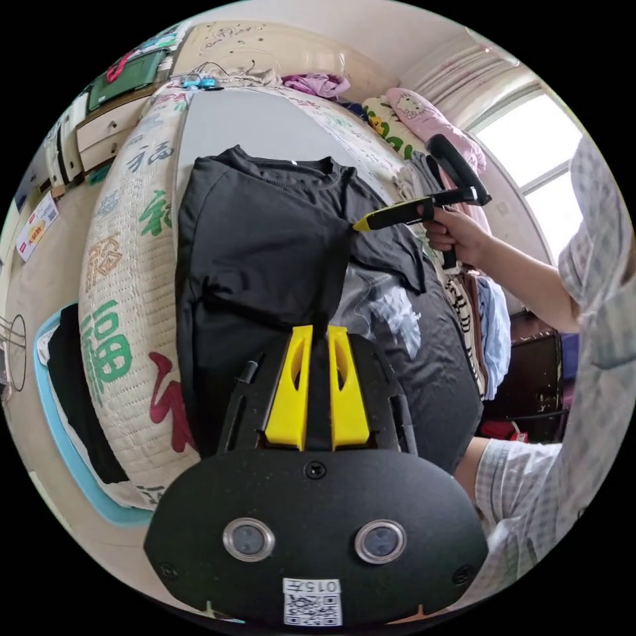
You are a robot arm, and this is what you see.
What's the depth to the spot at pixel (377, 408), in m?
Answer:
Approximately 0.069 meters.
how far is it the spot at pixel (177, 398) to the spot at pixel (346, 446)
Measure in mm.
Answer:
Approximately 171 millimeters.
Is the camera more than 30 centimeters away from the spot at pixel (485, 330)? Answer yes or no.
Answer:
Yes.
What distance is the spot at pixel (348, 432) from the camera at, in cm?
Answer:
Approximately 6.1 centimeters.
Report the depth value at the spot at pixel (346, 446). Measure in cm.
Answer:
Approximately 5.9 centimeters.
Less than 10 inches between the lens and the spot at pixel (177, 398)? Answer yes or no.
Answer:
Yes.
